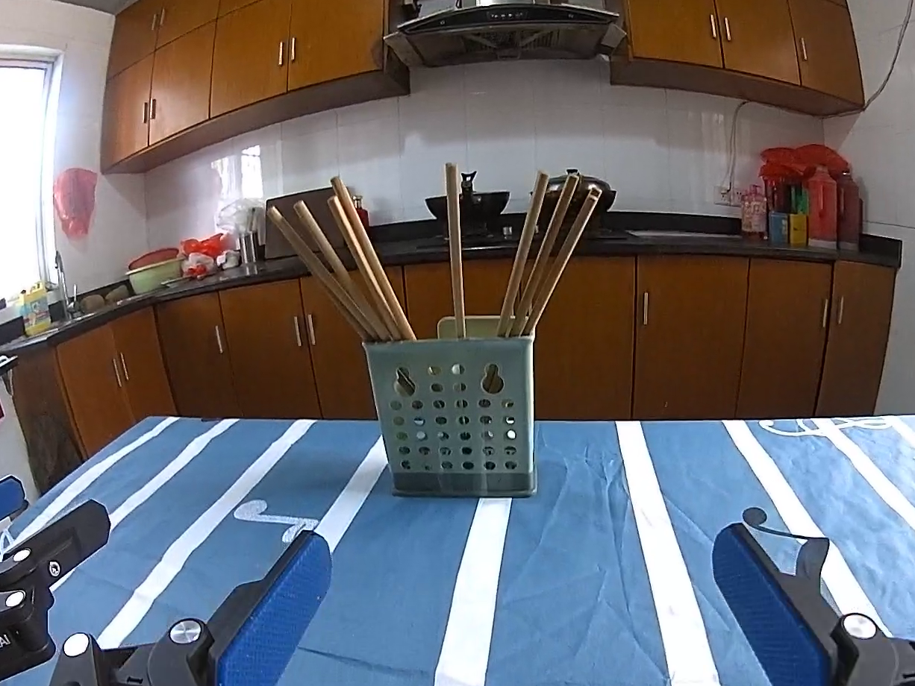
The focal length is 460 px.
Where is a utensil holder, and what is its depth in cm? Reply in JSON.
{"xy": [451, 401], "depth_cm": 36.6}
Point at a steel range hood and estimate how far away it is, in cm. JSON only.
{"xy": [505, 17], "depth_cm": 121.9}
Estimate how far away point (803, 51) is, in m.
1.253
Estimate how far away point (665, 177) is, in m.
1.849
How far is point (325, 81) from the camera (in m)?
1.349
